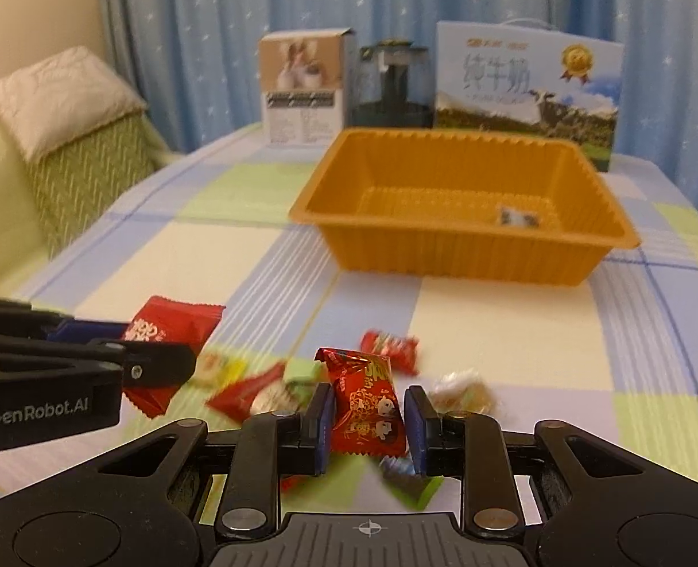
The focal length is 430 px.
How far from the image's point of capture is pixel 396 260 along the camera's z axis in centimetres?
34.5

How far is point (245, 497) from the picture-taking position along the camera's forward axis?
6.2cm

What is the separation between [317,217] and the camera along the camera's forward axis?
0.319 m

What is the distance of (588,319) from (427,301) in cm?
12.9

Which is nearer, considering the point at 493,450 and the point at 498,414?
the point at 493,450

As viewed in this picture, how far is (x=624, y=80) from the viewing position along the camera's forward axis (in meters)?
0.603

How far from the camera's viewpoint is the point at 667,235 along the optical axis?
392 millimetres

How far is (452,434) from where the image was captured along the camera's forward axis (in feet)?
0.311

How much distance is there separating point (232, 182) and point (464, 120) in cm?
34.2

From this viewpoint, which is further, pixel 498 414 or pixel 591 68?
pixel 591 68

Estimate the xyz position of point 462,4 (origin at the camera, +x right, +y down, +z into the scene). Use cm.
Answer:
(23.5, -59.9, 75.4)

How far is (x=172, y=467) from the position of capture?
69mm

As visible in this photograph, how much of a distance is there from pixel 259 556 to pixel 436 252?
296mm

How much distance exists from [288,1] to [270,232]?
81.7cm

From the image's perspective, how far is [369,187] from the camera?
488mm

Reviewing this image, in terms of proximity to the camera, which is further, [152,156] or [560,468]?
[152,156]

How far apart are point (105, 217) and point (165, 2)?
1.084 m

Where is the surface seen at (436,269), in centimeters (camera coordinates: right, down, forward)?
(7.1, -1.2, 34.4)

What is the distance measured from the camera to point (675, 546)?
0.039 meters

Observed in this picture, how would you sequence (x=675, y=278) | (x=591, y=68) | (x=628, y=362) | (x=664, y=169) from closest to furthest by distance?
(x=628, y=362)
(x=675, y=278)
(x=591, y=68)
(x=664, y=169)

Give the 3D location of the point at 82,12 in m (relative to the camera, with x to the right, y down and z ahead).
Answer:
(-1.021, -1.026, 1.144)

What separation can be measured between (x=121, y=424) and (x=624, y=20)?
2.874 feet

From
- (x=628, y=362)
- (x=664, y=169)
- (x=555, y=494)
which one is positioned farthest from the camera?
(x=664, y=169)
